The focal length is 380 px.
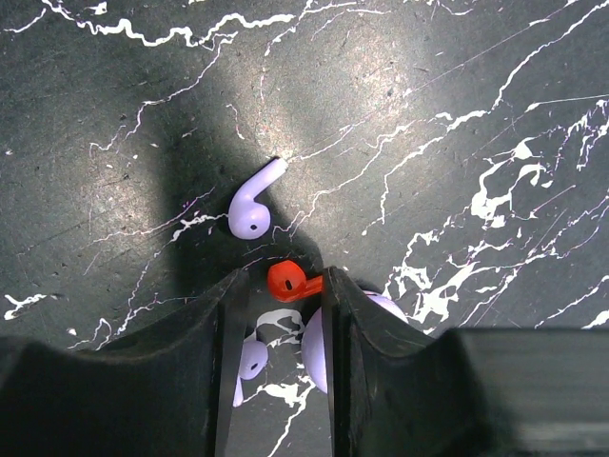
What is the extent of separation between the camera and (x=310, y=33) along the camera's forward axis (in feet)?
0.435

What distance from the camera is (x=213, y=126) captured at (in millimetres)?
134

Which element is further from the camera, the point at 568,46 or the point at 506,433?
the point at 568,46

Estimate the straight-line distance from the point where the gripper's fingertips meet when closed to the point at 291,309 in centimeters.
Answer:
2.3

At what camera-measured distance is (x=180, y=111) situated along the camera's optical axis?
0.425ft

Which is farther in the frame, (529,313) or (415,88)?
(529,313)

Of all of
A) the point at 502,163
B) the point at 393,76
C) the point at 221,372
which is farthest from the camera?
the point at 502,163

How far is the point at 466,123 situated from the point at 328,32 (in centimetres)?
7.0

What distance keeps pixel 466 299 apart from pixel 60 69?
195mm

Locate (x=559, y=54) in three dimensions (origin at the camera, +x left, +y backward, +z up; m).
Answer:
(-0.111, -0.161, 0.077)

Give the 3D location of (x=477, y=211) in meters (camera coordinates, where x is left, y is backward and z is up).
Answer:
(-0.081, -0.175, 0.009)

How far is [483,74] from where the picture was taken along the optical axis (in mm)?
155

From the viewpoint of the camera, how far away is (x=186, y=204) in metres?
0.139

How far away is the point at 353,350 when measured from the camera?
2.58 inches

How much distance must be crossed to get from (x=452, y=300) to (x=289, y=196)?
0.101m

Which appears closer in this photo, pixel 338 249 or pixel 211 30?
pixel 211 30

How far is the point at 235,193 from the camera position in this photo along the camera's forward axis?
14.3 cm

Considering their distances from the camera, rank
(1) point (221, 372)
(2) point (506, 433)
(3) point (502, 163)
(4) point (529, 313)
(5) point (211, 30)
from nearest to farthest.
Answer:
(2) point (506, 433) → (1) point (221, 372) → (5) point (211, 30) → (3) point (502, 163) → (4) point (529, 313)

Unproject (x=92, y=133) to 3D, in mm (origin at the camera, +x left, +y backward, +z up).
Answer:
(71, -124, 33)

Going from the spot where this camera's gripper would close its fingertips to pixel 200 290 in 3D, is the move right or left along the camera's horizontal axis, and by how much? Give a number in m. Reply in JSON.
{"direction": "left", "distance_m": 0.034}

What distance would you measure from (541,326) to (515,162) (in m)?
0.100

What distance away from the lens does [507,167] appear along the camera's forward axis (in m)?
0.172

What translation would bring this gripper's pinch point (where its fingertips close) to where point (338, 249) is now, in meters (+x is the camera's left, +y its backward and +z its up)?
(-0.022, -0.012, 0.009)

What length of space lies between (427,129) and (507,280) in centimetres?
9.4

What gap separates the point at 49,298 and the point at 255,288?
76 mm

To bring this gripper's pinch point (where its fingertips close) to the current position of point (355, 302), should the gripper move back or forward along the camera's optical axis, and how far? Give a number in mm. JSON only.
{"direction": "back", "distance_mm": 47}

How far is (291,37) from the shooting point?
5.18 inches
